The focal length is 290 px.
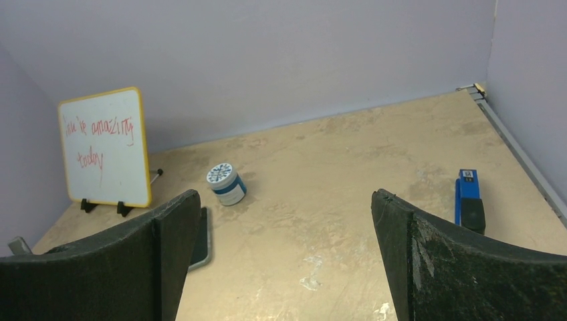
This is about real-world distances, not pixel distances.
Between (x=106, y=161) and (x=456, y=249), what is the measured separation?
2.696 feet

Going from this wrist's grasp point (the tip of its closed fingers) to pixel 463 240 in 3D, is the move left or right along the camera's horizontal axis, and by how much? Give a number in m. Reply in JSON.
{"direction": "right", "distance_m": 0.051}

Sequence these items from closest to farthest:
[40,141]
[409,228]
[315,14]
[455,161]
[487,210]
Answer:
[409,228], [487,210], [455,161], [315,14], [40,141]

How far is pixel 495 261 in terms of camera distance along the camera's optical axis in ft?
0.200

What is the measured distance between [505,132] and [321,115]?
0.414 meters

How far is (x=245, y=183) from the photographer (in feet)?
2.183

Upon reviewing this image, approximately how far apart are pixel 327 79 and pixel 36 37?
76.2 centimetres

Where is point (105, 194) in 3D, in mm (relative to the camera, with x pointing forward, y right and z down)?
(740, -472, 76)

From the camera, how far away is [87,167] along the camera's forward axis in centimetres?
76.4

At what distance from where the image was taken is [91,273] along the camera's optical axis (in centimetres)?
6.7

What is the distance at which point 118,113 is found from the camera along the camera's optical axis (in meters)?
0.686

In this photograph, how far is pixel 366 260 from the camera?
1.433ft

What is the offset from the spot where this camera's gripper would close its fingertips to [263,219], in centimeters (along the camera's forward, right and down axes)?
(41.6, -4.9, 8.9)

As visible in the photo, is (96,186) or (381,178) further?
(96,186)

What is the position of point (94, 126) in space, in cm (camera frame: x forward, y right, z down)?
(73.3, -49.5, -10.0)

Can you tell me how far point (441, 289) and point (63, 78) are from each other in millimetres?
1046

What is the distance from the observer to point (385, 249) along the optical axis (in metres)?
0.129

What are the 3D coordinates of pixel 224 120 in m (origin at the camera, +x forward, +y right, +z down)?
(0.847, -0.188, -0.130)

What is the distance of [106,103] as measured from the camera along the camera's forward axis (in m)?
0.702

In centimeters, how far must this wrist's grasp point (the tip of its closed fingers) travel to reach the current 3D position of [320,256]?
34.6

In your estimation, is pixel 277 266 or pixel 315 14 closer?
pixel 277 266

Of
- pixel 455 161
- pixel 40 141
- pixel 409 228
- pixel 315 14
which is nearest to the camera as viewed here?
pixel 409 228

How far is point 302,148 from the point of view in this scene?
70.0cm

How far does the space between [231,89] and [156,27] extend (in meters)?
0.225

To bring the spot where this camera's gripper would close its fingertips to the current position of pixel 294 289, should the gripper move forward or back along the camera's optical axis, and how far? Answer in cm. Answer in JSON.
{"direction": "forward", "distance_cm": 28.8}

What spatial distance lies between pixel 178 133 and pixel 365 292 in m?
0.723

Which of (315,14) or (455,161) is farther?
(315,14)
